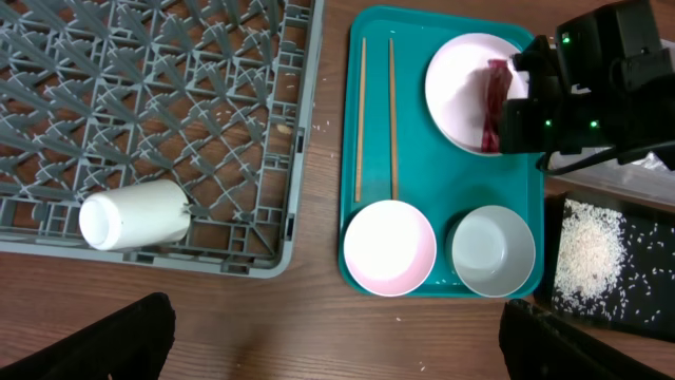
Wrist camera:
Input: Edge to edge, how wide is the white cup (meters)? Reply in plain English.
Output: The true width of the white cup is 0.064 m.
